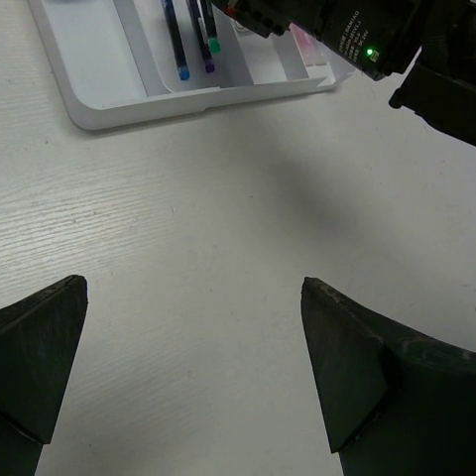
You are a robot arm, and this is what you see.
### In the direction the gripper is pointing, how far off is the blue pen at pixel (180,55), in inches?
~12.4 inches

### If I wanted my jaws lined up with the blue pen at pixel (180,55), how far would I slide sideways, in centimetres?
left: 2.2 centimetres

